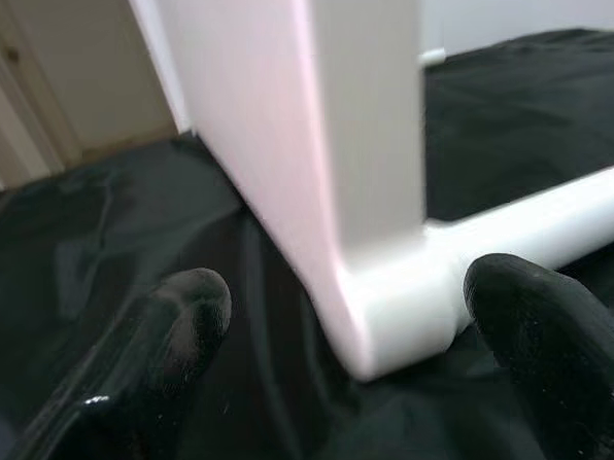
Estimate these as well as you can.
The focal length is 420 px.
What is the depth value of the surface at column 545, row 427? Use centimeters. Answer in a sentence.
It's about 7.2 cm away.
How far does the surface at column 394, row 276 lie from the point of view of this shot? Use centimeters. Answer in a sentence.
It's roughly 13.3 cm from the lens.
What distance is the surface at column 386, row 187 from the camera at? Use centimeters. Tell me briefly.
Somewhere near 12.6 cm.
Of the surface at column 534, row 212 and the surface at column 286, row 312, which has the smaller depth? Answer in a sentence.
That would be the surface at column 534, row 212.
